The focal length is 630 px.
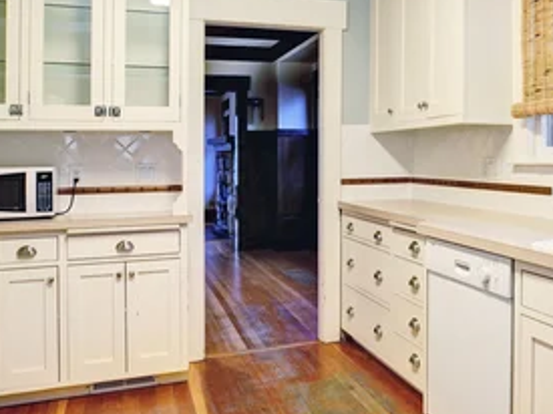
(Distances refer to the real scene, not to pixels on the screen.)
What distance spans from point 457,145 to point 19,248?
2.28 metres

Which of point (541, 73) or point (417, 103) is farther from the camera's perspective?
point (417, 103)

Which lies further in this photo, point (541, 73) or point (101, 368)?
point (101, 368)

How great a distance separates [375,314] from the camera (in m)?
3.42

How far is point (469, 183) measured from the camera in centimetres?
329

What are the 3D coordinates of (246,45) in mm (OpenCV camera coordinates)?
(-349, -1967, 7593)

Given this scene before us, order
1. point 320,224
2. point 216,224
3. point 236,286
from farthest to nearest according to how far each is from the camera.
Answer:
1. point 216,224
2. point 236,286
3. point 320,224

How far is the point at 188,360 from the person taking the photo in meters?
3.54

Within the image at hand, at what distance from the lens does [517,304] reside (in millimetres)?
1980

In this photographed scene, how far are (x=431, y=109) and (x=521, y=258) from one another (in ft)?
4.48

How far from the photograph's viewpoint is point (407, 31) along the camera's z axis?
339 cm

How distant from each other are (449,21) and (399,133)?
3.86 ft

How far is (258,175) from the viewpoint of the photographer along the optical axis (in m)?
7.97

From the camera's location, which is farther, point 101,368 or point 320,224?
point 320,224

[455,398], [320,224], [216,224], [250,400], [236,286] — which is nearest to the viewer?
[455,398]

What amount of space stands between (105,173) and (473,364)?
232 centimetres

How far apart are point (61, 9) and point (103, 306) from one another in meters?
1.51

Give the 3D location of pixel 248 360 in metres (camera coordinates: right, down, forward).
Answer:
(-0.14, 0.86, 3.73)

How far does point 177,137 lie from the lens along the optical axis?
138 inches

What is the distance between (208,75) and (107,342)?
5.61 meters

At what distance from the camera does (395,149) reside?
13.2ft

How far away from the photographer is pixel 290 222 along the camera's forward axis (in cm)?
797

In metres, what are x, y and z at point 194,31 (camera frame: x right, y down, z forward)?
(-0.47, -1.03, 3.70)
